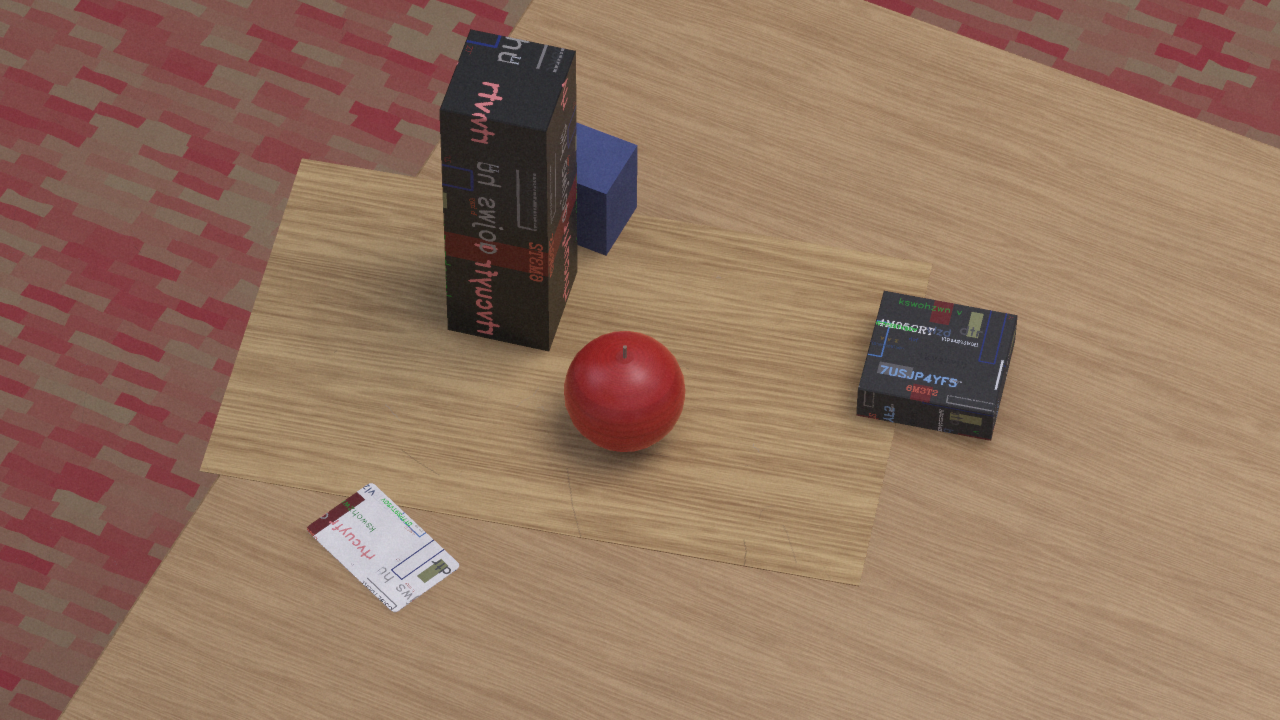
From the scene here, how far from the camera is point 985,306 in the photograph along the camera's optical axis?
11.016ft

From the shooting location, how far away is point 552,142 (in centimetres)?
318.9

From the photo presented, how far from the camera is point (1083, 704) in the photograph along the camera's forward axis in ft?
10.40

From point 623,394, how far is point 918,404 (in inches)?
7.48

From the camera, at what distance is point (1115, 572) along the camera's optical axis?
3230 mm

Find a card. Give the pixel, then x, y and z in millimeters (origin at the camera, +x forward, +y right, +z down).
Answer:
(383,547), at (3237, -158, 116)

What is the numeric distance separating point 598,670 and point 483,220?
29.0cm

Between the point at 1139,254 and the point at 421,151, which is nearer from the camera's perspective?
the point at 1139,254

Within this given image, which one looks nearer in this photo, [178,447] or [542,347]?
[542,347]

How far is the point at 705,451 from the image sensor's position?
3.28 meters

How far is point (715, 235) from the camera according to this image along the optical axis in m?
3.39

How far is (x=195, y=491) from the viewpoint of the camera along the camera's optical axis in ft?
14.36

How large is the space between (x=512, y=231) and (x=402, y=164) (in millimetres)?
1361

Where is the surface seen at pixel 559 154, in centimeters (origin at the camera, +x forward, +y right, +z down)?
(322.0, -4.9, -12.6)

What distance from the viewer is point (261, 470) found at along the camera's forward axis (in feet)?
10.74

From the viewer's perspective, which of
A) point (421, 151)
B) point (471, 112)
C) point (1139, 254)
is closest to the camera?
point (471, 112)

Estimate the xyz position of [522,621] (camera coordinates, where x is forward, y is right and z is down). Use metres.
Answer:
(3.205, -0.072, 0.160)

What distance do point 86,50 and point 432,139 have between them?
327mm
